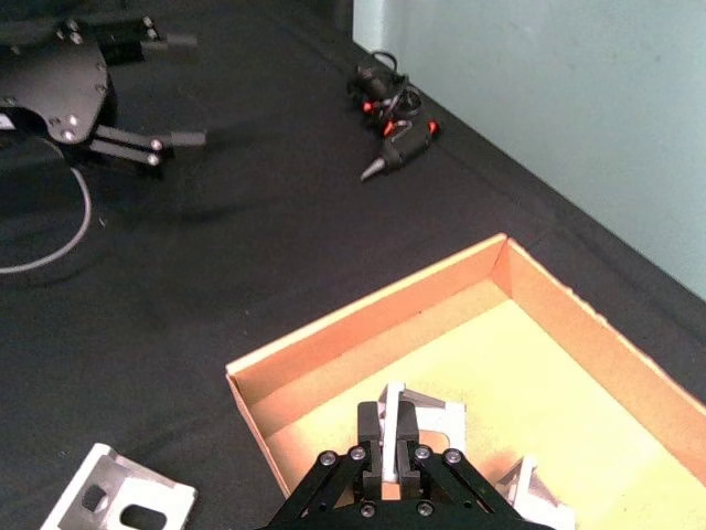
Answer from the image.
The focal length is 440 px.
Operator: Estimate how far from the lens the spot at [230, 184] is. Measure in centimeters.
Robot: approx. 36.8 cm
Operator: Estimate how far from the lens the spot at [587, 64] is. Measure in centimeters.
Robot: approx. 60.9 cm
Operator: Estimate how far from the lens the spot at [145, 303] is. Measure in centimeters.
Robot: approx. 28.2 cm
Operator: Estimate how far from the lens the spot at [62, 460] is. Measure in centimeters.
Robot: approx. 21.6 cm
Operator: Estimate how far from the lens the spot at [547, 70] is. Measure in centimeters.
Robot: approx. 66.3 cm
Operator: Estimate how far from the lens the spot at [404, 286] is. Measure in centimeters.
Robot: approx. 26.3 cm
